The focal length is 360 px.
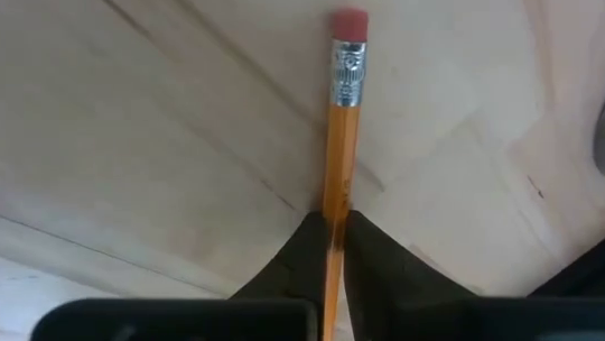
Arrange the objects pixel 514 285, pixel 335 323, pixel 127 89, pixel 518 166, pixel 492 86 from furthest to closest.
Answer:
pixel 514 285, pixel 335 323, pixel 518 166, pixel 492 86, pixel 127 89

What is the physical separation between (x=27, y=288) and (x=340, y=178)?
0.239ft

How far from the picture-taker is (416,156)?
0.297 ft

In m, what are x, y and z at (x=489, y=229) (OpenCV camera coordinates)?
(0.062, 0.019, 0.122)

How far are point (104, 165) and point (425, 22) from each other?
67mm

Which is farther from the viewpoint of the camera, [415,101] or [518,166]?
[518,166]

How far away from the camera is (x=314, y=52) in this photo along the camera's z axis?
67mm

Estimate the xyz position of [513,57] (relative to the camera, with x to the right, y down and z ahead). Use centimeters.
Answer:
(4.7, -2.5, 8.1)

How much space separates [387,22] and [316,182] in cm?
3.8

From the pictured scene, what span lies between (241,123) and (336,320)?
0.272 feet

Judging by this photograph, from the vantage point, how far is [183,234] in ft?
0.269

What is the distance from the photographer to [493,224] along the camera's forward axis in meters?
0.122

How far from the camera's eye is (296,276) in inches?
2.63

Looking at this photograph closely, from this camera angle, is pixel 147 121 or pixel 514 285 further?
pixel 514 285

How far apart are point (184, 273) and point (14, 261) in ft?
0.113

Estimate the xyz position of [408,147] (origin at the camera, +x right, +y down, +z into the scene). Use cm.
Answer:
(2.5, -0.6, 8.8)

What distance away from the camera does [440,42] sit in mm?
73

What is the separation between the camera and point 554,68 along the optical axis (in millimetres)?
86

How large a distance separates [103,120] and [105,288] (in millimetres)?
46

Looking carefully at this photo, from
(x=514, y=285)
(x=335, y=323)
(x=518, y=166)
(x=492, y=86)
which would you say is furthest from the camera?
(x=514, y=285)

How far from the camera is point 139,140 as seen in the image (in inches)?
2.62

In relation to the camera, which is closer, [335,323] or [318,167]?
[318,167]

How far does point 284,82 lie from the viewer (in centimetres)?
6.8
